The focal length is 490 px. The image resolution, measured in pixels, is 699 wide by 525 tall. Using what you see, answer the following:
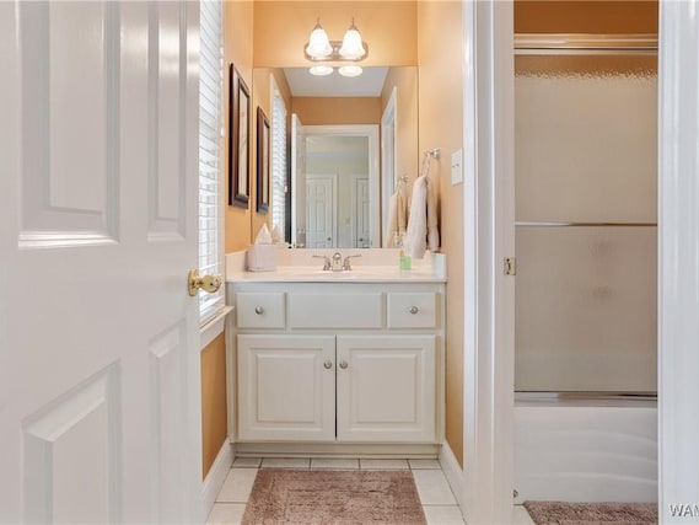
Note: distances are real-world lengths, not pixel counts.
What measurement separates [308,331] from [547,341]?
1.23 m

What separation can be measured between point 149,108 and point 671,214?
2.79 feet

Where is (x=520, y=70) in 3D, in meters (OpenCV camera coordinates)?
(0.83, -0.93, 2.44)

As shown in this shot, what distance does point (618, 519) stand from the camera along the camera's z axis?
71.3 inches

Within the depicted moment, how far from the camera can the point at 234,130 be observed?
207 cm

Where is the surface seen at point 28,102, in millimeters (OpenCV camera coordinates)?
(-307, -153, 464)

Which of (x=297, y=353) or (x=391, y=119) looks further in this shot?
(x=391, y=119)

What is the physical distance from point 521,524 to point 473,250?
0.98 m

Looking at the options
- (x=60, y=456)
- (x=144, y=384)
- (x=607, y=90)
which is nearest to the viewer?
(x=60, y=456)

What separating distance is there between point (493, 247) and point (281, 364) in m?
1.04

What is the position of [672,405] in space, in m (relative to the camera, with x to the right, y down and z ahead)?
(0.52, 0.23, 0.82)

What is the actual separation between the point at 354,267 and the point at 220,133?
3.89ft

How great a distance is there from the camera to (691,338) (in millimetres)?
780

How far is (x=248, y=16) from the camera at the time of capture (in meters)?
2.57

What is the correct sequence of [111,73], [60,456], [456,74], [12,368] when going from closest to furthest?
1. [12,368]
2. [60,456]
3. [111,73]
4. [456,74]

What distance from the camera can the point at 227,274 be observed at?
2.12 meters

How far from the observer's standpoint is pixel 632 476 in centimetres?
193

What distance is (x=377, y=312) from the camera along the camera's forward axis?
214cm

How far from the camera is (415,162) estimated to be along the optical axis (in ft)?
8.89

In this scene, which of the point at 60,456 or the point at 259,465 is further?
the point at 259,465

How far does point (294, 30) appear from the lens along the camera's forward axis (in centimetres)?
276

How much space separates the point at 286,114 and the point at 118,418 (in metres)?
2.42

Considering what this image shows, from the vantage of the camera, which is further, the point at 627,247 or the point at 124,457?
the point at 627,247
